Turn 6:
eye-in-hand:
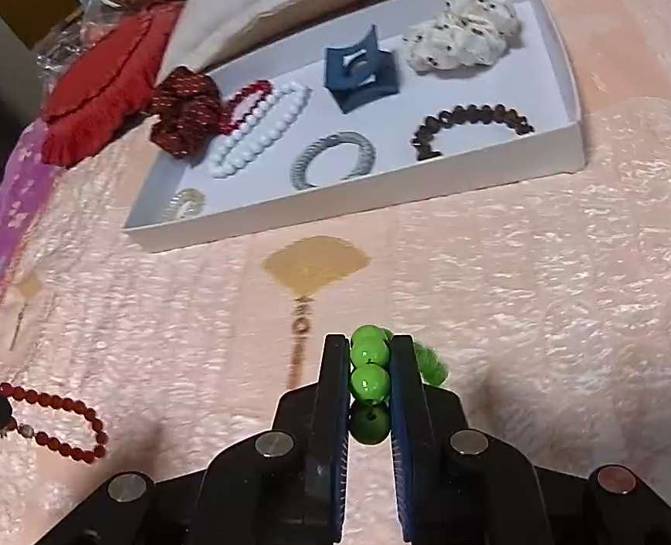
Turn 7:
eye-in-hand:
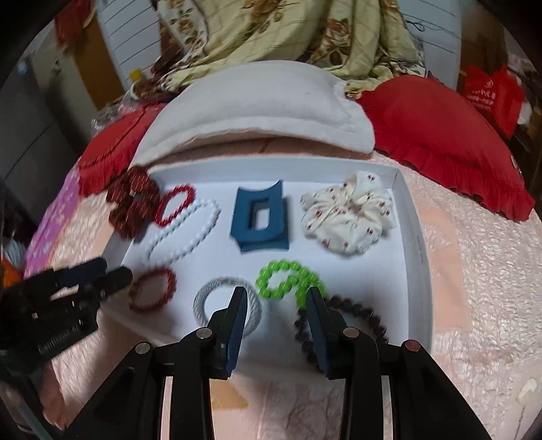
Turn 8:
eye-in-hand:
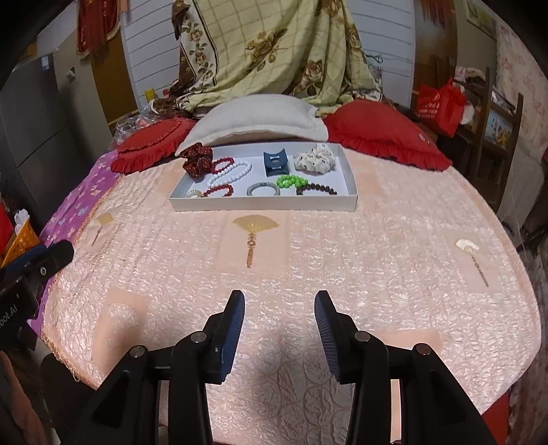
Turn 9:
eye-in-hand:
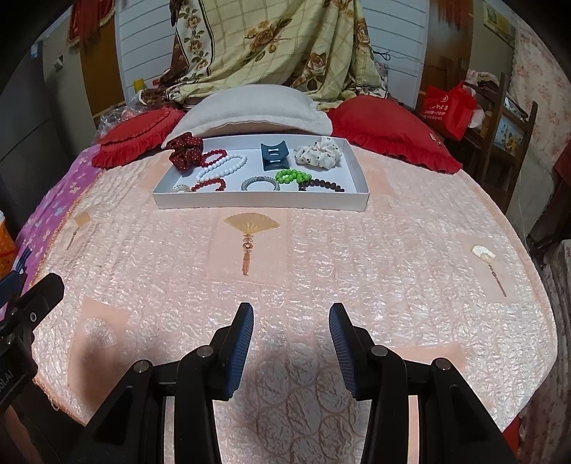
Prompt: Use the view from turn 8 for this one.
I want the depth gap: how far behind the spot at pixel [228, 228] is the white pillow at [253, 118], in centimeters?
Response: Approximately 14.7 cm.

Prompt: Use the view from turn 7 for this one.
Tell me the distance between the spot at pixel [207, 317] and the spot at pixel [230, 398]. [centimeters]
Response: Approximately 7.5 cm.

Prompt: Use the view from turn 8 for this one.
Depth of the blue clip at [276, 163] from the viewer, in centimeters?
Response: Approximately 40.3 cm.

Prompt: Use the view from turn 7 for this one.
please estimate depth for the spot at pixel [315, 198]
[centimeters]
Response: Approximately 19.1 cm.

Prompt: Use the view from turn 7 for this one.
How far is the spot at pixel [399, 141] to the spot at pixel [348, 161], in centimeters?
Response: Approximately 13.1 cm.

